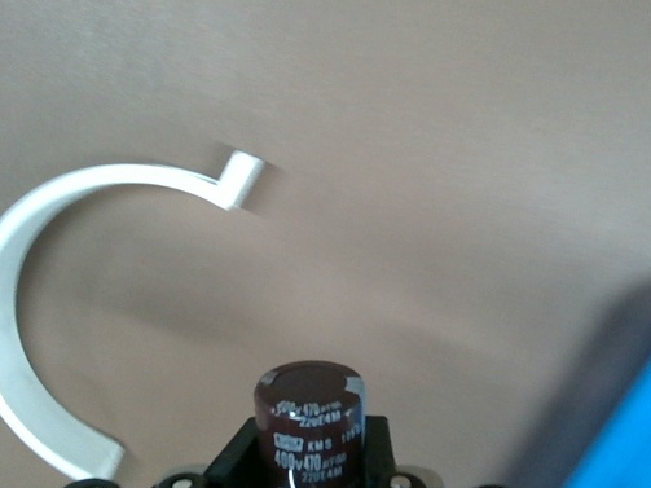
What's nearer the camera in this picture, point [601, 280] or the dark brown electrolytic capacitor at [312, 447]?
The dark brown electrolytic capacitor at [312, 447]
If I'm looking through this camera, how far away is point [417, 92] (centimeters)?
Approximately 23.0 cm
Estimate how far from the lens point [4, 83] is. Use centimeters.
Approximately 23.5 cm
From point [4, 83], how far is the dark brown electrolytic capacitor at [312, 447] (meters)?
Approximately 0.219 m
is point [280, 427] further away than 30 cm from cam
No
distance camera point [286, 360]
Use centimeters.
Approximately 25.8 cm
